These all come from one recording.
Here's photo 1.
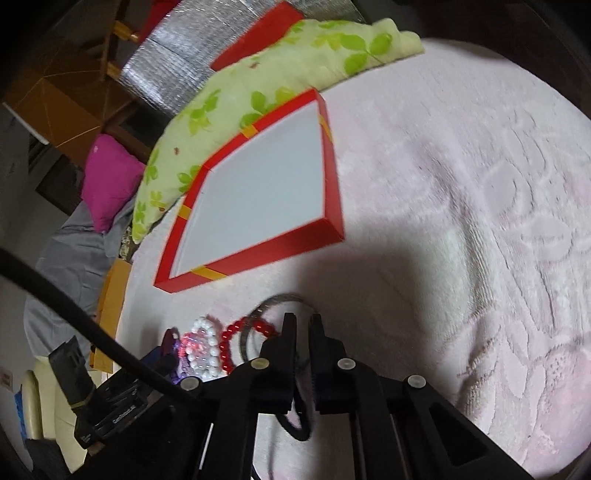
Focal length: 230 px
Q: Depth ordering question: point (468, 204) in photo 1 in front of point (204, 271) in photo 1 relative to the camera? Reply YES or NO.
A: YES.
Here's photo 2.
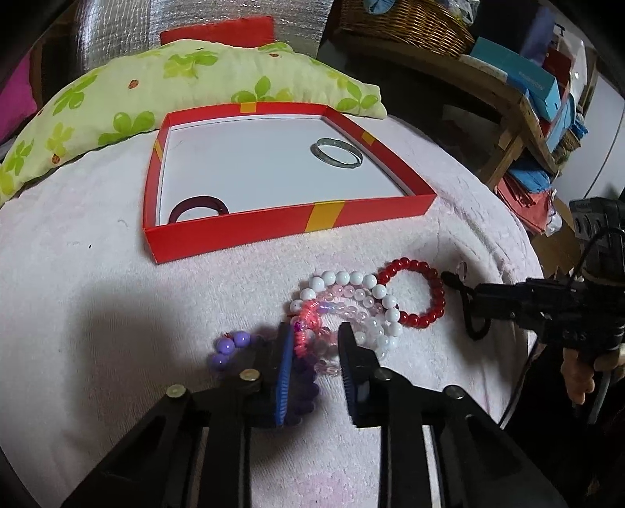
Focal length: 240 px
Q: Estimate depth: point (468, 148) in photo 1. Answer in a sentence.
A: From where the picture was taken, point (468, 148) in photo 1 is about 13.3 centimeters away.
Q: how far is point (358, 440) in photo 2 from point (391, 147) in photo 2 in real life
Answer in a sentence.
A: Measured in 3D, the distance from point (391, 147) in photo 2 to point (358, 440) in photo 2 is 42.6 centimeters.
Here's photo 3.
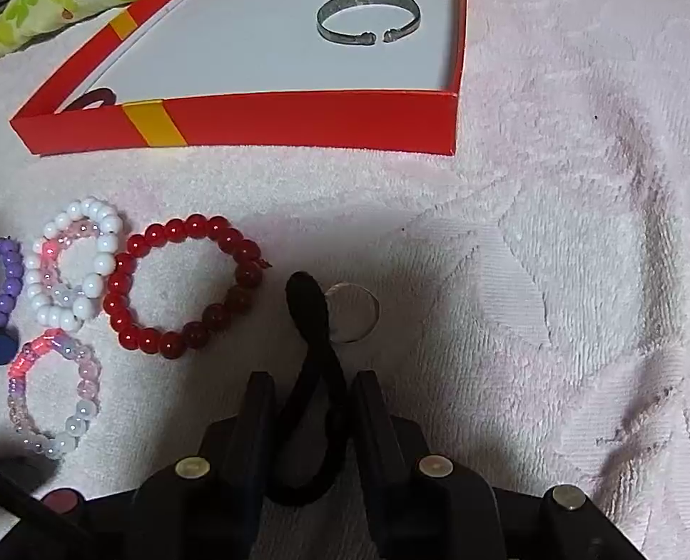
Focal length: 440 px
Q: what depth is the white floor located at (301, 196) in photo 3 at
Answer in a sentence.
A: The image puts the white floor located at (301, 196) in photo 3 at a depth of 16.9 centimeters.
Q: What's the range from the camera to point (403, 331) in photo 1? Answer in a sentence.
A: The estimated depth of point (403, 331) in photo 1 from the camera is 11.6 centimeters.
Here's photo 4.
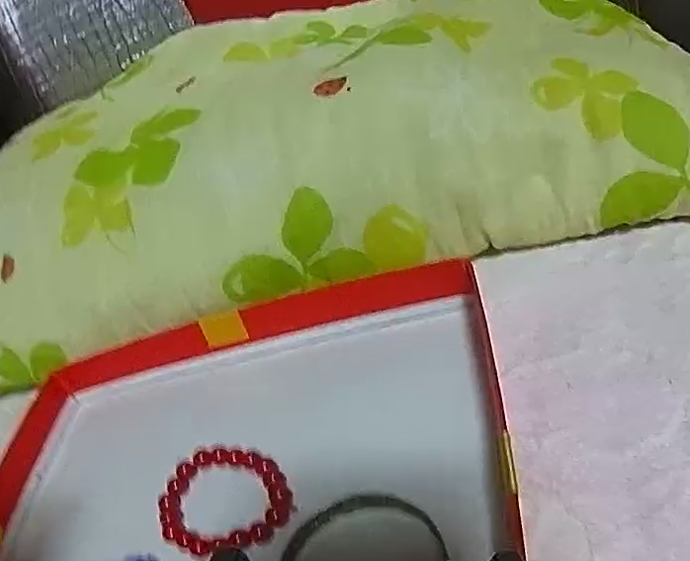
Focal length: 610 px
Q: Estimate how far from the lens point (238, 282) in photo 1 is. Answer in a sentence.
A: Measured from the camera, point (238, 282) in photo 1 is 21.4 centimeters away.
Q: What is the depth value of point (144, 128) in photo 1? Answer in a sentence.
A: From where the picture was taken, point (144, 128) in photo 1 is about 77.6 centimeters away.
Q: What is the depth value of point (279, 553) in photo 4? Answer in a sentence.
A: Looking through the camera, point (279, 553) in photo 4 is about 21.7 centimeters away.
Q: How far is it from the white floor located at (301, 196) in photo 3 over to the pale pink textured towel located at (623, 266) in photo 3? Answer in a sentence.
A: The vector from the white floor located at (301, 196) in photo 3 to the pale pink textured towel located at (623, 266) in photo 3 has a length of 12.5 centimeters.
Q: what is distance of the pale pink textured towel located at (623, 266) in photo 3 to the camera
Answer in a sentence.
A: The scene depth at the pale pink textured towel located at (623, 266) in photo 3 is 13.3 centimeters.
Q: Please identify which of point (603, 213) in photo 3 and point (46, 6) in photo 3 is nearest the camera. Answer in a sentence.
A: Between point (603, 213) in photo 3 and point (46, 6) in photo 3, the one more in the foreground is point (603, 213) in photo 3.
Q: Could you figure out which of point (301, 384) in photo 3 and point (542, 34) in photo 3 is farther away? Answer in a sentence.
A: Comparing point (301, 384) in photo 3 with point (542, 34) in photo 3, the object at greater depth is point (542, 34) in photo 3.
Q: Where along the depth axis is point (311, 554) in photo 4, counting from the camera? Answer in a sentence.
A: The scene depth at point (311, 554) in photo 4 is 21.3 centimeters.
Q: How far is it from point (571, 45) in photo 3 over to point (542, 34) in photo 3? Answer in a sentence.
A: Taking depth into account, point (571, 45) in photo 3 and point (542, 34) in photo 3 are 2.1 centimeters apart.
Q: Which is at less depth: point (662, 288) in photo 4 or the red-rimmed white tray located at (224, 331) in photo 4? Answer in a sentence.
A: Of point (662, 288) in photo 4 and the red-rimmed white tray located at (224, 331) in photo 4, the lower depth value goes to point (662, 288) in photo 4.
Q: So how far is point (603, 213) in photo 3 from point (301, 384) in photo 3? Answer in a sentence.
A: A straight line from point (603, 213) in photo 3 to point (301, 384) in photo 3 would be 12.7 centimeters long.
